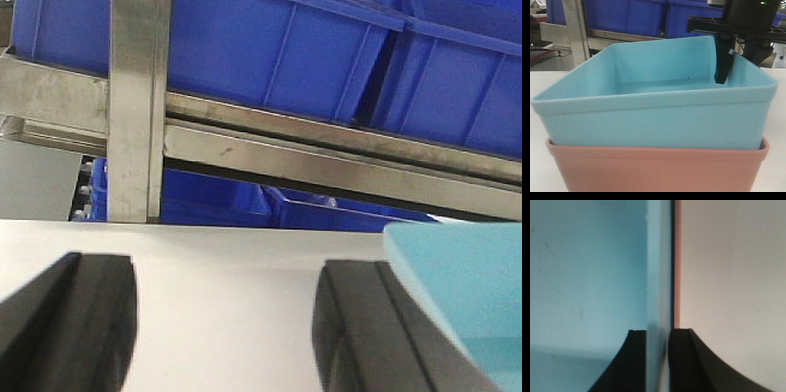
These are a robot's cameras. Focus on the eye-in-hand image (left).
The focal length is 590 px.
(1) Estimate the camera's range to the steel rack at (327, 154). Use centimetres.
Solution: around 74.6 cm
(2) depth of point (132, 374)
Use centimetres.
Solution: around 46.4 cm
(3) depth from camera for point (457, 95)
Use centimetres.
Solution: around 78.9 cm
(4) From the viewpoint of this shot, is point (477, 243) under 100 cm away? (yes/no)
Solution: yes
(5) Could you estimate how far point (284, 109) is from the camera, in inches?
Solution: around 29.2 in
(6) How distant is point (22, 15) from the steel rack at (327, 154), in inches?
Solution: around 15.5 in
